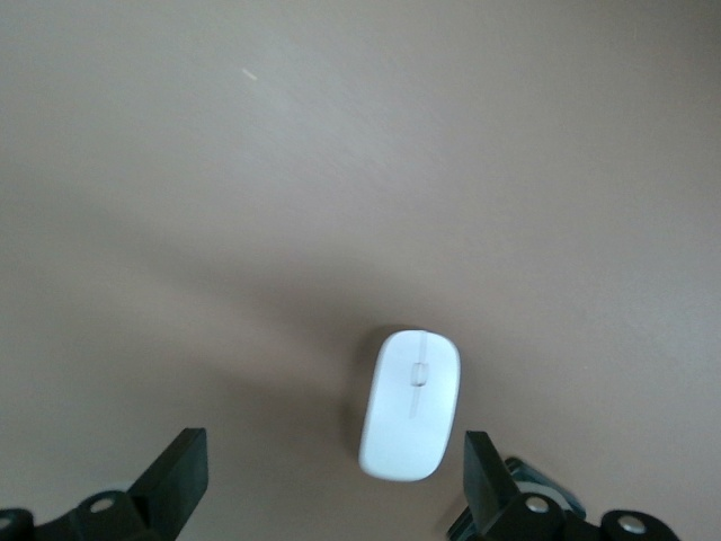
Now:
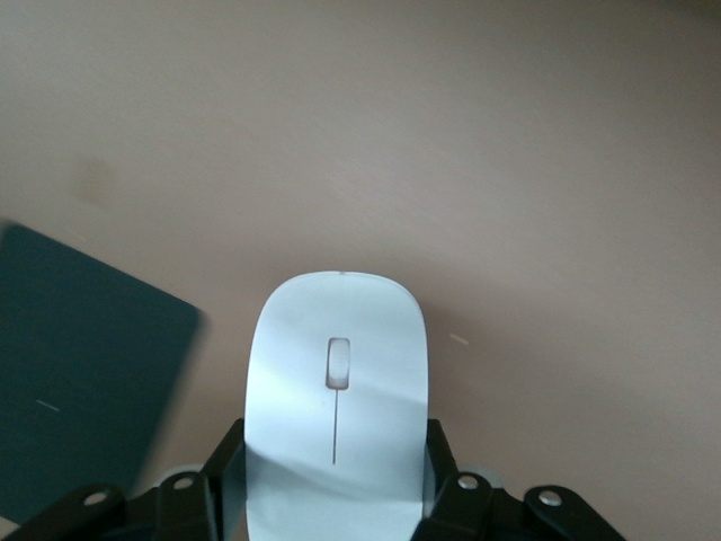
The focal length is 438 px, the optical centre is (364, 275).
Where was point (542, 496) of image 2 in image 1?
on the gripper
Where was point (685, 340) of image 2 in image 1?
[456, 101]
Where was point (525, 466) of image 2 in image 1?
[304, 216]
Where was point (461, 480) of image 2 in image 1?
on the gripper
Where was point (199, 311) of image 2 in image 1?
out of view
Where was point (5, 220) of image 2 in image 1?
out of view
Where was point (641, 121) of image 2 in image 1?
out of view
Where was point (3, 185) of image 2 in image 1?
out of view
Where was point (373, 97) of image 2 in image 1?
out of view
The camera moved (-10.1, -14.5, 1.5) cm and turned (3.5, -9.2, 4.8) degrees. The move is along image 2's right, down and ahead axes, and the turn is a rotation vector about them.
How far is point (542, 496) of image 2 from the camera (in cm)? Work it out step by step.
In image 1: it moves with the camera, so can't triangulate
Depth by eye ≈ 10.3 cm
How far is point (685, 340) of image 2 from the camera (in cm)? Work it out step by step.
In image 1: (456, 101)
Lens distortion: small
With the camera's turn undone = (456, 101) rotated by (-3.5, 9.2, -4.8) degrees = (515, 114)
Shift in y = 114 − 340 = -226 px
Pixels from centre = 114 − 275 = -161 px
Depth = (focal length × move down − pixels from centre × move ahead) / shift = (438 × (-14.5) − (-161) × 1.5) / (-226) = (-6351 − (-241.5)) / (-226) = -6109.5 / (-226) = 27.0 cm
